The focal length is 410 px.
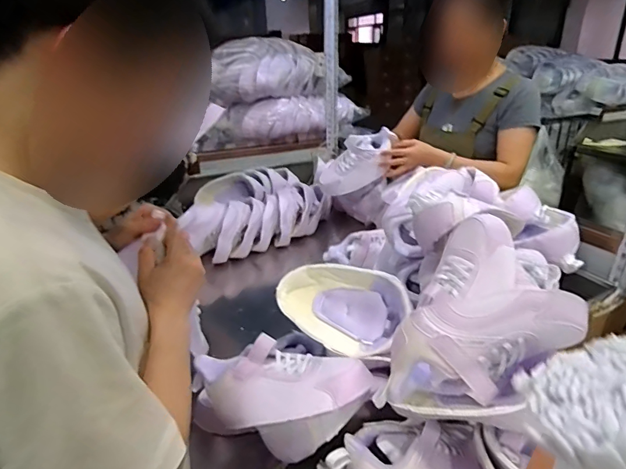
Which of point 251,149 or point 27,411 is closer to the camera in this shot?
point 27,411

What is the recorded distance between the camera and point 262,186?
4.772ft

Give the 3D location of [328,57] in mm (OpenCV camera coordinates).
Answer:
(63, -718, 1669)

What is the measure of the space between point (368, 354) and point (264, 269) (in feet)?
2.093

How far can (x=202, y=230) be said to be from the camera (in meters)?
1.115

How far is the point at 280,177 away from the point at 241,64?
0.517 metres

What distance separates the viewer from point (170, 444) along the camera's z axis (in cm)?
37.2

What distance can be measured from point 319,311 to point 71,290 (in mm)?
442

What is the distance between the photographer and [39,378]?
0.300 metres

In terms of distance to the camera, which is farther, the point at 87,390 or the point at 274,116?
the point at 274,116

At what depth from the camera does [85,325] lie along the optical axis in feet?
1.021

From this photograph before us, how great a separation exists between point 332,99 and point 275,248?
31.73 inches

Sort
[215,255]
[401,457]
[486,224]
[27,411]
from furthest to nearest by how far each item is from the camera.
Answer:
[215,255] → [486,224] → [401,457] → [27,411]

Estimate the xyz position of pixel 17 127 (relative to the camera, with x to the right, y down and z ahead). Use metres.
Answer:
(-0.261, -0.095, 0.372)

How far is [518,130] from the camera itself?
1.105 meters

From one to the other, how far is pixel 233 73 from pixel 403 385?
1481mm

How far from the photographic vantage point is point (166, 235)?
57.5cm

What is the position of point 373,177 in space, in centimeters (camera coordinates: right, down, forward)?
(17.4, -16.2, 117.3)

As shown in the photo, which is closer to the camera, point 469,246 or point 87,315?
point 87,315

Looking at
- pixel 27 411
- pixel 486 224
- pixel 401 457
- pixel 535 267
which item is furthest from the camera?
pixel 535 267

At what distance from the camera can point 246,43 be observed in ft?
5.638

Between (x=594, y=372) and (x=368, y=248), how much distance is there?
2.918ft

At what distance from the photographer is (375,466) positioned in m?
0.473
